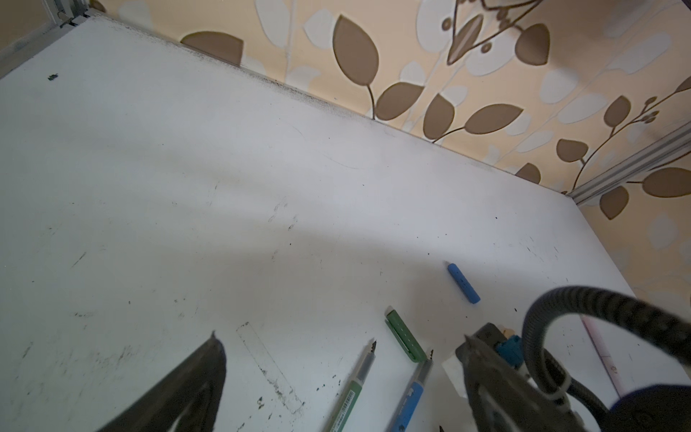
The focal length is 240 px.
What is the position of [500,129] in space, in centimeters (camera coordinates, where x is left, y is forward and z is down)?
(-36.1, 56.0, -18.6)

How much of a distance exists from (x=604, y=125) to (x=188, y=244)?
844mm

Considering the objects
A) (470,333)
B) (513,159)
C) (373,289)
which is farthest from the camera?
(513,159)

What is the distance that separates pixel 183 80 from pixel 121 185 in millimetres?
190

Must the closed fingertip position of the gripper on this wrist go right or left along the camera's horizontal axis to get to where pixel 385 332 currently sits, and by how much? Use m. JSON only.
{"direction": "right", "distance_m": 0.046}

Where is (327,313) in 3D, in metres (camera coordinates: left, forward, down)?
(0.019, 0.259, 0.098)

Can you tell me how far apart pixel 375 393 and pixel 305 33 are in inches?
19.41

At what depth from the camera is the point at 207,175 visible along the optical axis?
0.289 meters

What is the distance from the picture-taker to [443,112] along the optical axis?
524 mm

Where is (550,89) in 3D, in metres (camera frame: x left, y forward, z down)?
(-0.417, 0.489, -0.238)

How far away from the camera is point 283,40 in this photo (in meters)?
0.416

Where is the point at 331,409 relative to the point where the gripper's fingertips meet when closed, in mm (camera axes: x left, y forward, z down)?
(12, 123, 113)

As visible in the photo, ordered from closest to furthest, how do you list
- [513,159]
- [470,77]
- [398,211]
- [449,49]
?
[398,211]
[449,49]
[470,77]
[513,159]

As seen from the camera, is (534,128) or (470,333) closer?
(470,333)

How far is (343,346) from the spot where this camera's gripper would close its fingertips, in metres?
0.172

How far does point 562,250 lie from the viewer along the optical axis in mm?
526

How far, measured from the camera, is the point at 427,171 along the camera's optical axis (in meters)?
0.476

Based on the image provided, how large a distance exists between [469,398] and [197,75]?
0.471 metres

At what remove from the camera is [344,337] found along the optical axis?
25.3cm

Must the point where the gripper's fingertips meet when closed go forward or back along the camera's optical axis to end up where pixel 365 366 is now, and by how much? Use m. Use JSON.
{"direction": "forward", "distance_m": 0.146}

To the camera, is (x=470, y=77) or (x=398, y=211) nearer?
(x=398, y=211)

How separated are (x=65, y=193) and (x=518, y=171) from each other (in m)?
0.860

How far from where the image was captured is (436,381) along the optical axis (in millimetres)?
267

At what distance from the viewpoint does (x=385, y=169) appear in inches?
16.93

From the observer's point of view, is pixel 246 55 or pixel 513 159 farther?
pixel 513 159

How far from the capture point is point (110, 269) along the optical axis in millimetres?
208

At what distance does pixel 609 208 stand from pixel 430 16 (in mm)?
717
